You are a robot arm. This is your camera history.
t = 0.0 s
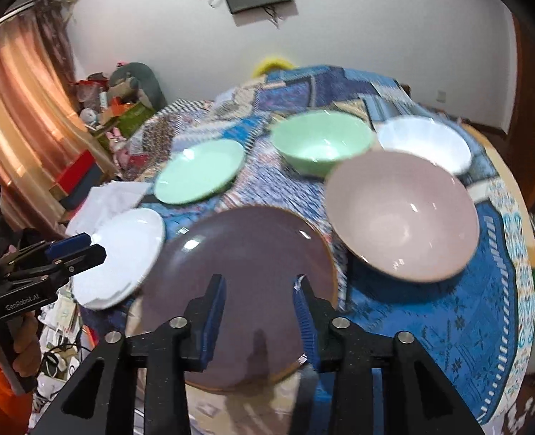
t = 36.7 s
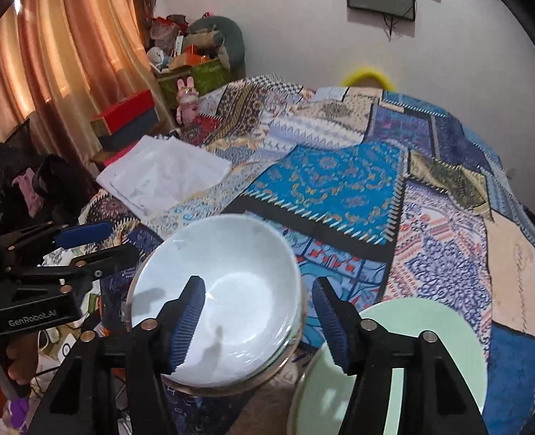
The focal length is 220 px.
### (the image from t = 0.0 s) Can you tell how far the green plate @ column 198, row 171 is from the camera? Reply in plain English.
It's about 0.40 metres away.

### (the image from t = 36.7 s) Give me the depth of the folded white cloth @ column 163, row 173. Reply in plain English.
That's 0.60 metres.

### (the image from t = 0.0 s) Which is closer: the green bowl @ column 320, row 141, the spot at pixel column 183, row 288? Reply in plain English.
The spot at pixel column 183, row 288, by the look of it.

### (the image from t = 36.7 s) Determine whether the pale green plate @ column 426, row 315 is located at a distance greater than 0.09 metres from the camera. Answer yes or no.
Yes.

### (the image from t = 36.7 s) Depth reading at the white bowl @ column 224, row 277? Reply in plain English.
I'd say 0.20 metres.

